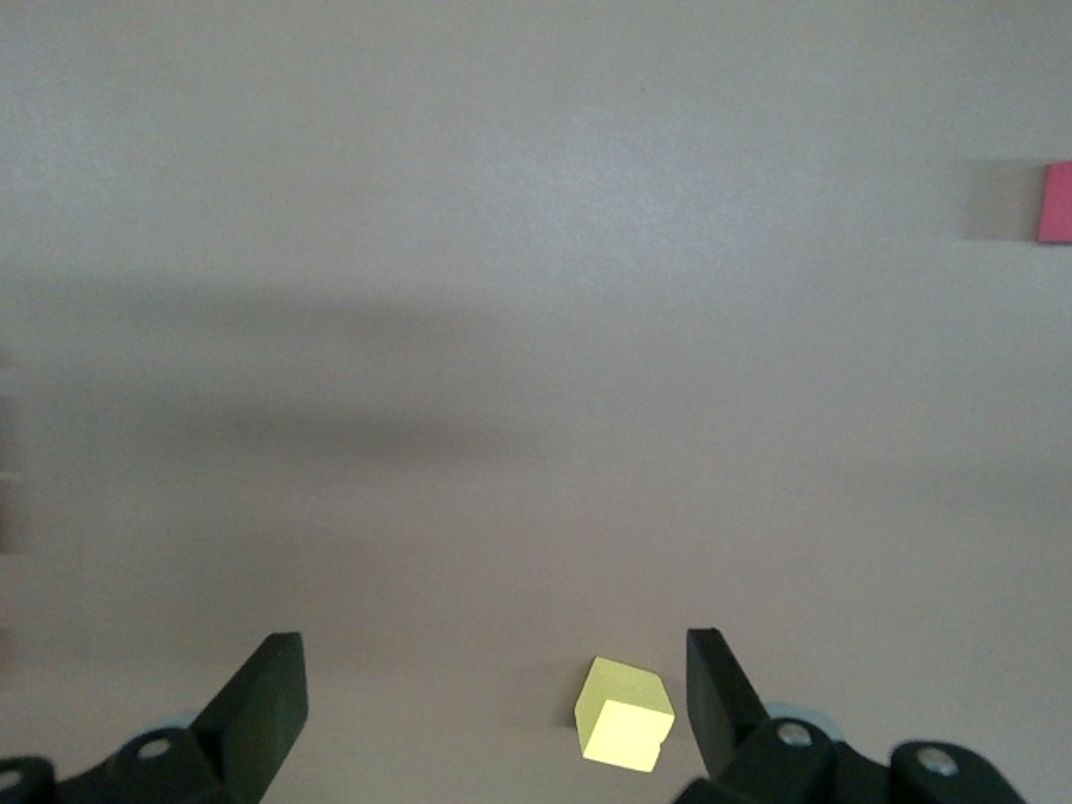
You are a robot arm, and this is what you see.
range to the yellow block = 20.9 inches
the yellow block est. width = 3.3 inches
